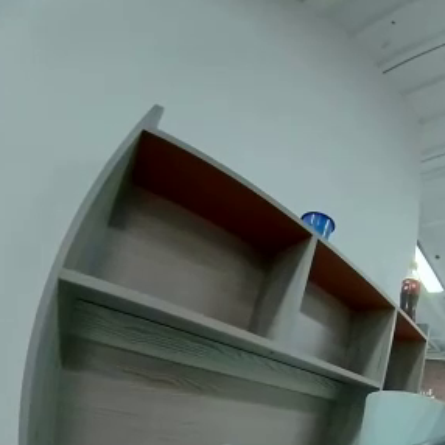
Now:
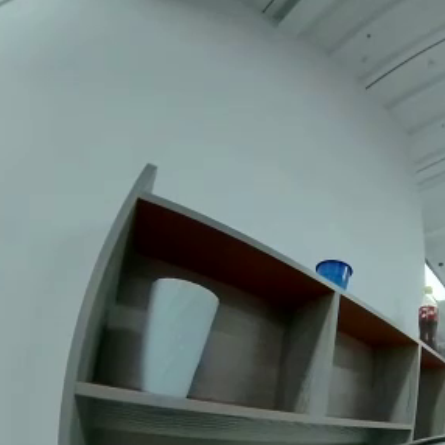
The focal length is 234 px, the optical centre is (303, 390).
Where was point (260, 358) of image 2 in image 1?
[238, 296]
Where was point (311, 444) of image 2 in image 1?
[281, 389]
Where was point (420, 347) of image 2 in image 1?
[397, 312]
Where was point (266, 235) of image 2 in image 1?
[258, 187]
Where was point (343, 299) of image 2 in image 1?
[320, 244]
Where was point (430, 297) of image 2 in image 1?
[414, 273]
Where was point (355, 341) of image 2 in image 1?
[334, 300]
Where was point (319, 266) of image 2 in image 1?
[305, 216]
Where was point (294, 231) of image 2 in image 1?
[286, 187]
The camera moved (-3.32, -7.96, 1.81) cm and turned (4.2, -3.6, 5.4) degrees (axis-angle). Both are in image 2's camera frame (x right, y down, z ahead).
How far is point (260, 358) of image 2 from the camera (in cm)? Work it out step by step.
Match in image 1: (238, 296)
Lens distortion: too large to triangulate
Estimated depth ~ 43.3 cm
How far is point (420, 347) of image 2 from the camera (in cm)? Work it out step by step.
Match in image 1: (397, 312)
Lens distortion: too large to triangulate
Estimated depth ~ 55.8 cm
